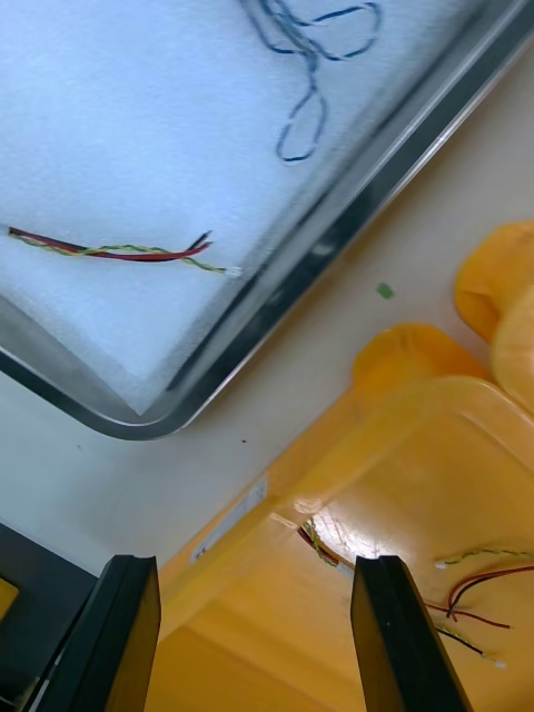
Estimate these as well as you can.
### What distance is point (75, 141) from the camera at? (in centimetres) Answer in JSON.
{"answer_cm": 17.7}

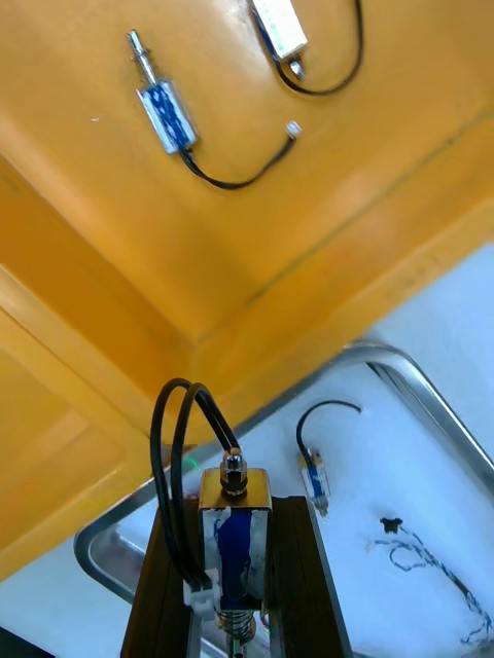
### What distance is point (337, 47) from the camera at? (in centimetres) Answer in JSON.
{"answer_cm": 18.1}

